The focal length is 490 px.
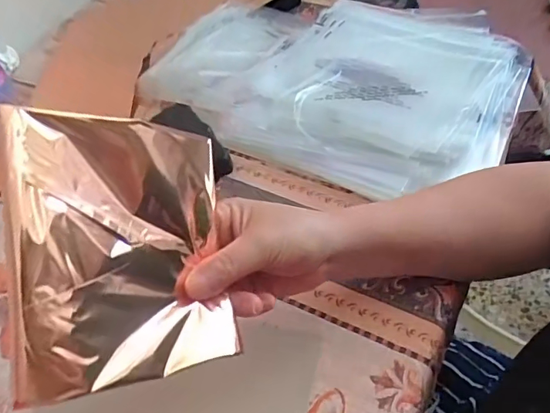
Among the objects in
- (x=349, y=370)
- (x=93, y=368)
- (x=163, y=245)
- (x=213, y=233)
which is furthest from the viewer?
(x=349, y=370)

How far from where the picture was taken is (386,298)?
0.378 m

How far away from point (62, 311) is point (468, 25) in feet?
1.783

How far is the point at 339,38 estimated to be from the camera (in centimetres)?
58.4

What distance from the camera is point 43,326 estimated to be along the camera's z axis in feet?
0.723

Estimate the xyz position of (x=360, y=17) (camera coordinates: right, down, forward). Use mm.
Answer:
(107, -234, 611)

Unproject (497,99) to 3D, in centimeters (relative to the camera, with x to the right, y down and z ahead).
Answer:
(23.0, -10.9, 49.5)

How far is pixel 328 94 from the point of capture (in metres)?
0.507

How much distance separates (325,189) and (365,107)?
0.328ft

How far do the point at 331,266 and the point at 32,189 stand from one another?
187 mm

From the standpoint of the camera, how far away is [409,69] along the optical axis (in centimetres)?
52.3

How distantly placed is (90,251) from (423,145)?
12.45 inches

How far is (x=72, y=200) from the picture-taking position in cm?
24.2

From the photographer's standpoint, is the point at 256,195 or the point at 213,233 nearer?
the point at 213,233

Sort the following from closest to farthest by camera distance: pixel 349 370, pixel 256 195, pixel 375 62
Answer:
pixel 349 370
pixel 256 195
pixel 375 62

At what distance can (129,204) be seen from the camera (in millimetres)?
262

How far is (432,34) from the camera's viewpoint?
1.875ft

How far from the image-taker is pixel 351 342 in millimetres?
360

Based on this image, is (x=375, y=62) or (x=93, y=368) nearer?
(x=93, y=368)

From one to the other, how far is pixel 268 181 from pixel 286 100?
0.103m

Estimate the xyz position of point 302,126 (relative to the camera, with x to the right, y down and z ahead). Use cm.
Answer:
(2.8, -7.8, 48.0)

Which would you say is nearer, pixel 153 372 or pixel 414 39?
pixel 153 372

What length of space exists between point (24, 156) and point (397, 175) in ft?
1.016
